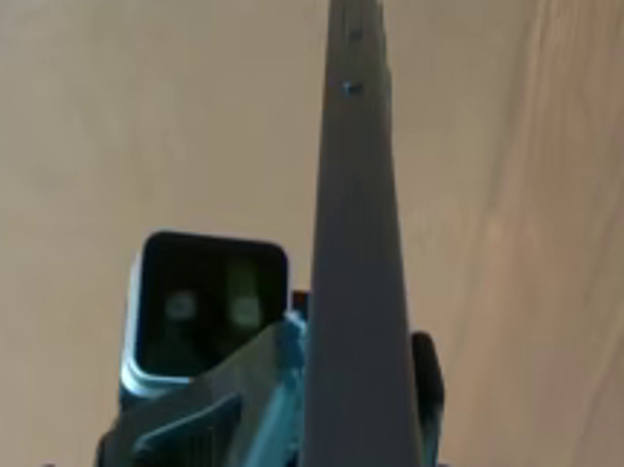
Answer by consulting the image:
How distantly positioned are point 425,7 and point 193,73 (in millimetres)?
134

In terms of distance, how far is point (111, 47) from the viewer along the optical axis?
49.2cm

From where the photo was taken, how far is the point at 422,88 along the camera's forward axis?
1.869ft

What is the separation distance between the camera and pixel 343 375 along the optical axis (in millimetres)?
83

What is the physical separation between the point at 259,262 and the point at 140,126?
0.295 metres

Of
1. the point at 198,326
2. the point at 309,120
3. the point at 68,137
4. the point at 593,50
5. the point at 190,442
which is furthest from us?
the point at 309,120

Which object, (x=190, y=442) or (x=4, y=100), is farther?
(x=4, y=100)

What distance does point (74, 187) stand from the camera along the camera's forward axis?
559mm

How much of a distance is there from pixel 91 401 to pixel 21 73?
0.316m

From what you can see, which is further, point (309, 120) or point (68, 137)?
point (309, 120)

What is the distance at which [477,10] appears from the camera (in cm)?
53.4

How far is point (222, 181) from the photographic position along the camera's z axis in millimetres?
587

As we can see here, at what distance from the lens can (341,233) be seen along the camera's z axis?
3.89 inches

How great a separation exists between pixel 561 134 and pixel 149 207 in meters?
0.252

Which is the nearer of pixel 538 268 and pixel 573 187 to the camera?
pixel 573 187

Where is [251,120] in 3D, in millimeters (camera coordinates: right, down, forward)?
(-34, -67, 556)

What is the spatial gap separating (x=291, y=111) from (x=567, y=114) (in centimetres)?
16.0

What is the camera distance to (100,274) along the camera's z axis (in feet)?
2.043

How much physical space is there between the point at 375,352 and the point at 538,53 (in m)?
0.488

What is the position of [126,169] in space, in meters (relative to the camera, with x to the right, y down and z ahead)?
(-0.107, -0.038, 0.559)

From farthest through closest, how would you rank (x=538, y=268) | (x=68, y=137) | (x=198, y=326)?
1. (x=538, y=268)
2. (x=68, y=137)
3. (x=198, y=326)

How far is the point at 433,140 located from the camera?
609 millimetres

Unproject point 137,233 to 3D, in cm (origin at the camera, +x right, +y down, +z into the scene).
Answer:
(-10.8, 0.0, 60.3)
